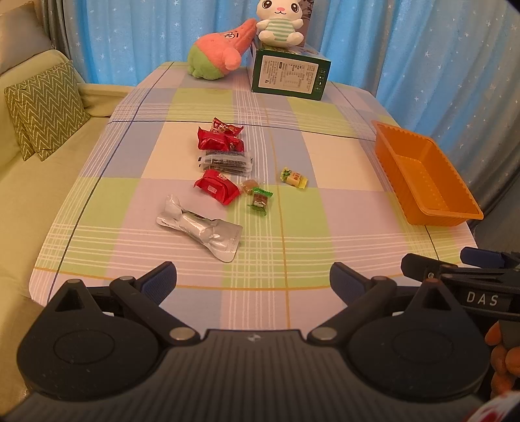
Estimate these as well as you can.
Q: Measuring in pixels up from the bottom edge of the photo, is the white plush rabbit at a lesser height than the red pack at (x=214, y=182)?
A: No
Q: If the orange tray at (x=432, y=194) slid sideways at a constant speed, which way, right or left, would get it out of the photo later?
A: Left
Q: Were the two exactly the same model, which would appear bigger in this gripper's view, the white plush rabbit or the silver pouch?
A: The silver pouch
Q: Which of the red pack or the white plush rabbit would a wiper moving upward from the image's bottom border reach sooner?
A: The red pack
